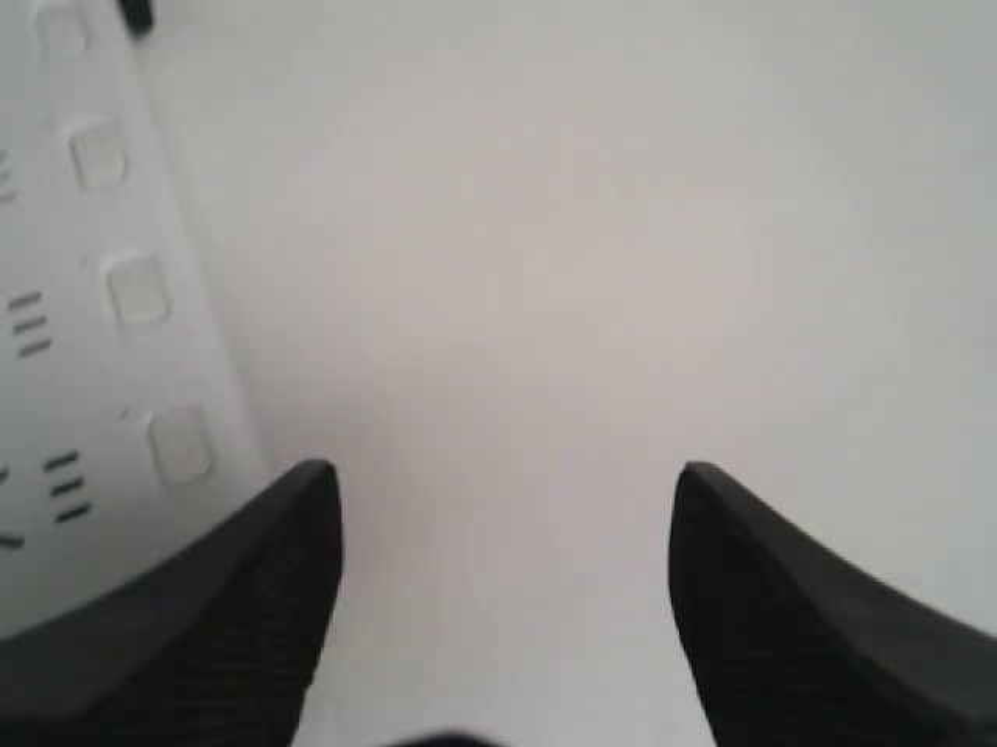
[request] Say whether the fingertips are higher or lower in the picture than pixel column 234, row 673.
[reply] higher
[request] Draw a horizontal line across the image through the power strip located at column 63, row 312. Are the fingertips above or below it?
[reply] below
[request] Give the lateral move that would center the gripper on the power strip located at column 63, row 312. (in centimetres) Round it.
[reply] 11 centimetres left
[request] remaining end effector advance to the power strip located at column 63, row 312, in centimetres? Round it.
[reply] 8 centimetres
